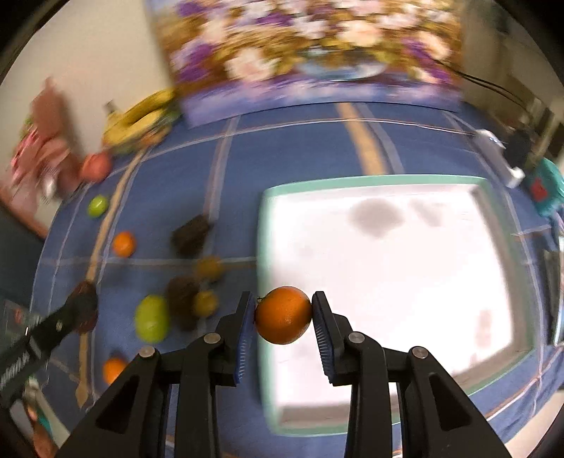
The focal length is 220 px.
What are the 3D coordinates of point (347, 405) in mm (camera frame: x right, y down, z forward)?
(57, 141, 141)

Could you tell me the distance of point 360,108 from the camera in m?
0.31

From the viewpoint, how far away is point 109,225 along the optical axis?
289 millimetres

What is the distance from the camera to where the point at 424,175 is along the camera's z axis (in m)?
0.20

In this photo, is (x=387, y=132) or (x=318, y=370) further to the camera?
(x=387, y=132)

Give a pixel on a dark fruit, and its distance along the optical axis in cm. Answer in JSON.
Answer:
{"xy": [181, 294], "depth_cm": 18.6}

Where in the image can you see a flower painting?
(310,53)

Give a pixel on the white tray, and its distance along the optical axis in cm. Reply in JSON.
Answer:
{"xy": [387, 267], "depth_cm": 19.0}

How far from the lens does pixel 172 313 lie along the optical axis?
197 millimetres

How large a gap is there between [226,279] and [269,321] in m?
0.12

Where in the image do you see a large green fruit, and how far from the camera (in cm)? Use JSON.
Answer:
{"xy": [152, 319], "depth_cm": 17.5}

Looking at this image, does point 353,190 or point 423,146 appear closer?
point 353,190

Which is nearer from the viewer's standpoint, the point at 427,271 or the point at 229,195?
the point at 427,271

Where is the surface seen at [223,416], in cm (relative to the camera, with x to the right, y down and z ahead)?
(-5.4, 16.6, 15.0)

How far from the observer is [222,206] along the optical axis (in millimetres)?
257

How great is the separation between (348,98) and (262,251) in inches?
13.17

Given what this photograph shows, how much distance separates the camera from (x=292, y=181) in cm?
25.2

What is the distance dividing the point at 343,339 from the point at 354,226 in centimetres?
15.8

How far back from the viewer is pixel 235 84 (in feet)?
1.01

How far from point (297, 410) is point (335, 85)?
0.46 metres

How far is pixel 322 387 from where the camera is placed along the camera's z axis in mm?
153

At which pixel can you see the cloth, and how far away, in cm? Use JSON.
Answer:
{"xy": [158, 202], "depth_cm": 28.3}
